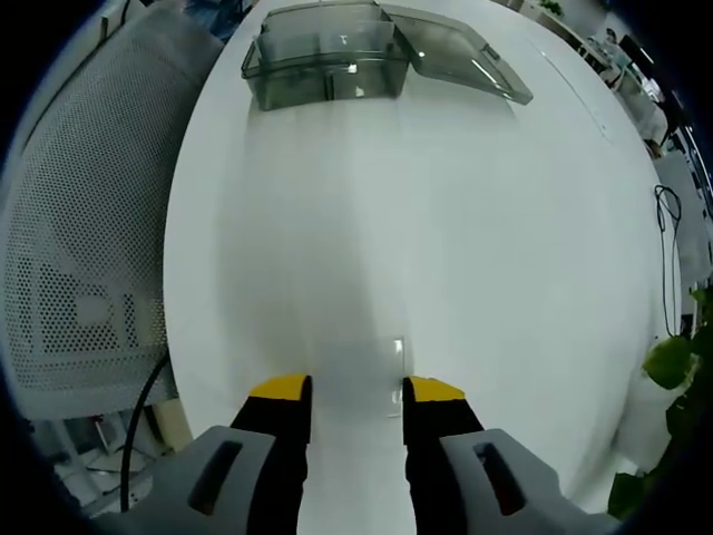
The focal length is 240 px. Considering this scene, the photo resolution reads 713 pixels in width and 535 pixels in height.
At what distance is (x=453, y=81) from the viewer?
0.387 ft

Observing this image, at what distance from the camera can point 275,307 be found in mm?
125

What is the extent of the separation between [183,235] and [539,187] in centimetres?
27.1

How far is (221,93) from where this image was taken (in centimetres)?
14.9

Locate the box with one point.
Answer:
[324,54]

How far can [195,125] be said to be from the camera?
14.3 cm

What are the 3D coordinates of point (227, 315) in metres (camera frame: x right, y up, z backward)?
(-0.077, -0.026, -0.123)

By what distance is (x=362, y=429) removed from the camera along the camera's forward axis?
116 mm

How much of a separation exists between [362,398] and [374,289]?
62 mm

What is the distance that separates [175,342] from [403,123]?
8.73 inches

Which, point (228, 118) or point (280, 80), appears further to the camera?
point (228, 118)

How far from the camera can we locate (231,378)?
0.388ft

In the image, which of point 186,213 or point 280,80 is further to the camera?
point 186,213

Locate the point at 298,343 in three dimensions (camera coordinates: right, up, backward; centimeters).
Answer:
(-3.2, -3.9, -12.2)

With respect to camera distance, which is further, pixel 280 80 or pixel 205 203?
pixel 205 203

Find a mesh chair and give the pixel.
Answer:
(78,223)

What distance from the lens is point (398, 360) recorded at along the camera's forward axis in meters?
0.12

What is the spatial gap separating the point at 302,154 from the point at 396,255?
0.294 feet

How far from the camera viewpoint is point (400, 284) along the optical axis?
12.7cm
